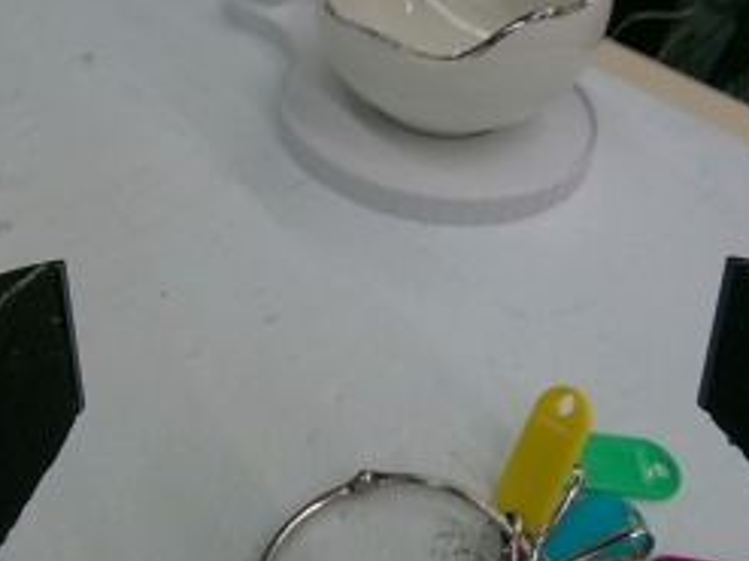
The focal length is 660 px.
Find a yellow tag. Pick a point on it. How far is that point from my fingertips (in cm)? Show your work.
Where the fingertips would meet: pixel (369, 295), depth ≈ 11.2 cm
Yellow tag: pixel (553, 438), depth ≈ 19.8 cm
Ahead = object depth - fingertip depth = 19.8 - 11.2 = 8.6 cm
Right of the fingertips ≈ 6.2 cm
Down from the fingertips ≈ 4.8 cm
Straight-line distance = √(ahead² + right² + down²) = √(8.6² + 6.2² + 4.8²) = 11.6 cm
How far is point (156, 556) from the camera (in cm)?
19.3
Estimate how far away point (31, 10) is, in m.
0.429
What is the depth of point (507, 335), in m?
0.258
